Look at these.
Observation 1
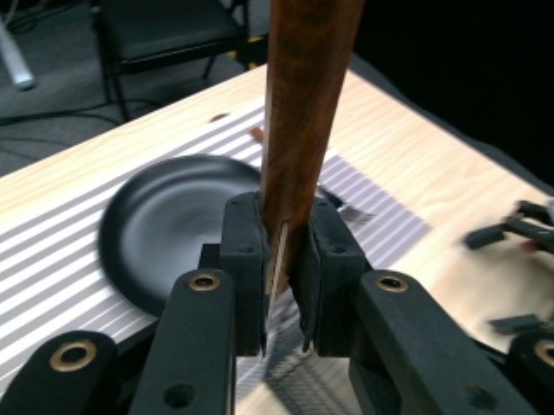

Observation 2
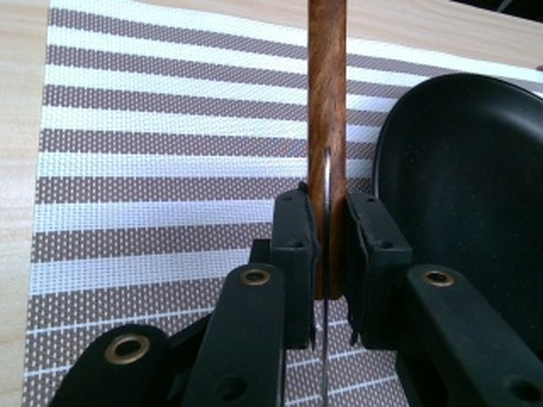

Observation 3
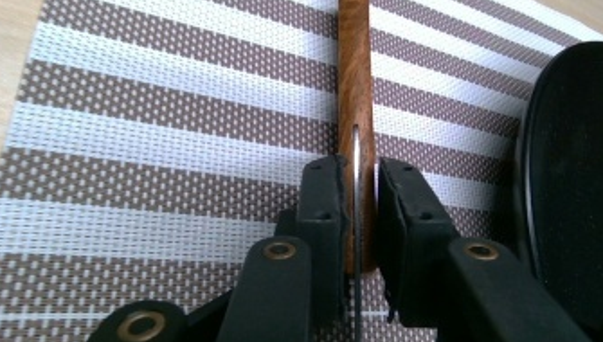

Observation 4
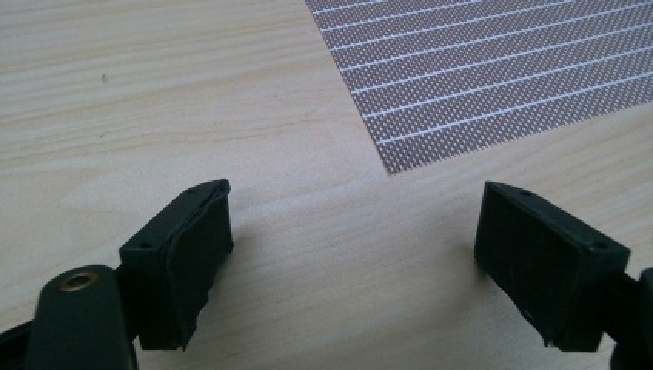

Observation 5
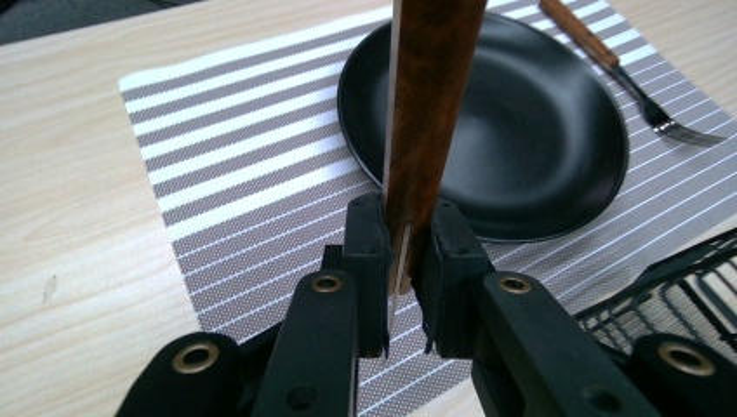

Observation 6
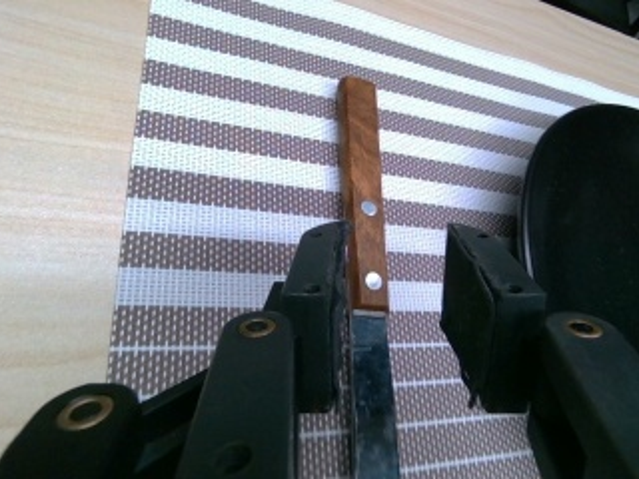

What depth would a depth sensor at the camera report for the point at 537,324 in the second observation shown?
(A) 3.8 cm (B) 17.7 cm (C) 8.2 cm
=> (B) 17.7 cm
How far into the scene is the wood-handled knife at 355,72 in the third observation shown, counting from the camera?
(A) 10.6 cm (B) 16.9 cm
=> (A) 10.6 cm
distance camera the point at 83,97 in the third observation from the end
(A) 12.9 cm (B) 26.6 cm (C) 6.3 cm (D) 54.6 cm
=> (A) 12.9 cm
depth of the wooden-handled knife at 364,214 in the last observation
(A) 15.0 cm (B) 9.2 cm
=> (A) 15.0 cm
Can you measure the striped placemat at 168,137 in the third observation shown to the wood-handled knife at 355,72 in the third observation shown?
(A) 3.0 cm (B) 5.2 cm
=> (B) 5.2 cm
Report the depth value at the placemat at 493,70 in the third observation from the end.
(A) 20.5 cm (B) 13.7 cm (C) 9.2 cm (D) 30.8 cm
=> (B) 13.7 cm
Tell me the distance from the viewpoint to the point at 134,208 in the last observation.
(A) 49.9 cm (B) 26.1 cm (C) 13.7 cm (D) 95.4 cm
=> (C) 13.7 cm
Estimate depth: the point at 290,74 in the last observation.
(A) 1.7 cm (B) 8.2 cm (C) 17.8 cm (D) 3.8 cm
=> (C) 17.8 cm
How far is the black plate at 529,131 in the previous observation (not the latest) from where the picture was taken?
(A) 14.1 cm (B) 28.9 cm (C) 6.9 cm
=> (B) 28.9 cm
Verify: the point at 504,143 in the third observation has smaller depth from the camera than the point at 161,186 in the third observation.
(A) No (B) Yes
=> (A) No
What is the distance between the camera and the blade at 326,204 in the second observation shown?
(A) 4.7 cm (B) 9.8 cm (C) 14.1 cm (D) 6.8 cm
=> (B) 9.8 cm
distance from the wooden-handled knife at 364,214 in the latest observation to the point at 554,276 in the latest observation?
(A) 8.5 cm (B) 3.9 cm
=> (A) 8.5 cm
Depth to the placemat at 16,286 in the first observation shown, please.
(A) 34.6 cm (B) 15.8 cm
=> (A) 34.6 cm
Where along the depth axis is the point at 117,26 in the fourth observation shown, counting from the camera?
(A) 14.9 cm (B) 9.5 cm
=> (A) 14.9 cm
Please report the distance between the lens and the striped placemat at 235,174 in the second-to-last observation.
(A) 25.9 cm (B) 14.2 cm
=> (A) 25.9 cm
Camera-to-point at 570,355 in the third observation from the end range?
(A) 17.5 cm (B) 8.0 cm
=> (B) 8.0 cm
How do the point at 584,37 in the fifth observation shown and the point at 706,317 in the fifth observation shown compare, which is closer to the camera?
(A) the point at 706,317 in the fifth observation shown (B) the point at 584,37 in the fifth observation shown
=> (A) the point at 706,317 in the fifth observation shown
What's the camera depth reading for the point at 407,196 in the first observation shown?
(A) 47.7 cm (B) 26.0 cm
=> (A) 47.7 cm
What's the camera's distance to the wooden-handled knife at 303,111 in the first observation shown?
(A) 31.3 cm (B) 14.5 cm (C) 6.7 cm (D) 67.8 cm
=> (C) 6.7 cm
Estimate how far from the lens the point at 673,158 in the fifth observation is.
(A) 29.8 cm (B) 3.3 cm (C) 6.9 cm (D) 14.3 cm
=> (A) 29.8 cm
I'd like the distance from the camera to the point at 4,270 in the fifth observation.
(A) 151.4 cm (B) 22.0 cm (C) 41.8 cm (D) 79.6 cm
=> (B) 22.0 cm
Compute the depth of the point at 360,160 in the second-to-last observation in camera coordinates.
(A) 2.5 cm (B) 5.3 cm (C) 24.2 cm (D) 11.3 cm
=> (C) 24.2 cm
